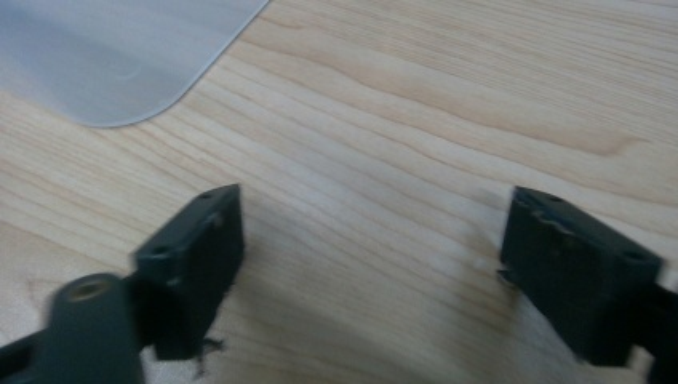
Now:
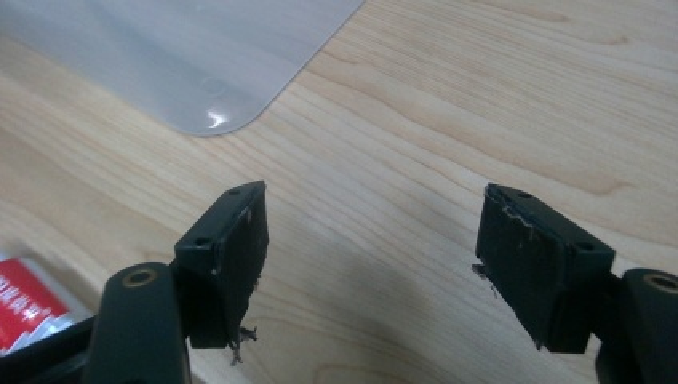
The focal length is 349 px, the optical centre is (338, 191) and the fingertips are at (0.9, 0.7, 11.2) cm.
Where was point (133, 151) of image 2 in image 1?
[21, 153]
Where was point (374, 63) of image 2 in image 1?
[323, 25]
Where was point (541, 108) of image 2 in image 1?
[524, 60]
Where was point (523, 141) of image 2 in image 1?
[507, 100]
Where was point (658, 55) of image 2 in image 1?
out of view
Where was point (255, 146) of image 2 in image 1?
[176, 133]
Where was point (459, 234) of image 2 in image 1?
[437, 219]
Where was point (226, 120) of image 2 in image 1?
[141, 106]
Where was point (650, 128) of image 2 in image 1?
[655, 72]
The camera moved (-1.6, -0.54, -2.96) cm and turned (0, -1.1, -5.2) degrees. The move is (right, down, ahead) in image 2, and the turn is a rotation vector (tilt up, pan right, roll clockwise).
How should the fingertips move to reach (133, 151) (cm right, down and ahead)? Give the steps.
In image 1: (21, 153)
Lens distortion: small
Corrected for the turn = (21, 153) rotated by (0, 1.1, 5.2) degrees = (38, 126)
Parallax in x = 38 - 133 = -95 px
Pixels from centre = 38 - 338 = -300 px
Depth = (focal length * move right - pixels from centre * move ahead) / parallax = (349 * (-1.6) - (-300) * (-2.96)) / (-95) = (-558.4 - 888) / (-95) = -1446.4 / (-95) = 15.2 cm
Right of the camera = (x - centre x) * depth / focal length = (133 - 338) * 15.2 / 349 = -8.9 cm
Down from the camera = (y - centre y) * depth / focal length = (151 - 191) * 15.2 / 349 = -1.7 cm
From the fingertips = (right, down, depth) - fingertips = (-8.9, -1.7, 15.2) - (0.9, 0.7, 11.2) = (-9.8, -2.4, 4.0) cm
If I closed now, would that point be between the fingertips? no
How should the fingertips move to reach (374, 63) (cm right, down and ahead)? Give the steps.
In image 1: (323, 25)
Lens distortion: small
Corrected for the turn = (323, 25) rotated by (0, 1.1, 5.2) degrees = (345, 25)
Parallax in y = 25 - 63 = -38 px
Pixels from centre = 25 - 191 = -166 px
Depth = (focal length * move down - pixels from centre * move ahead) / parallax = (349 * (-0.54) - (-166) * (-2.96)) / (-38) = (-188.46 - 491.36) / (-38) = -679.82 / (-38) = 17.9 cm
Right of the camera = (x - centre x) * depth / focal length = (374 - 338) * 17.9 / 349 = 1.8 cm
Down from the camera = (y - centre y) * depth / focal length = (63 - 191) * 17.9 / 349 = -6.6 cm
From the fingertips = (right, down, depth) - fingertips = (1.8, -6.6, 17.9) - (0.9, 0.7, 11.2) = (0.9, -7.3, 6.7) cm
If I closed now, would that point be between the fingertips? no
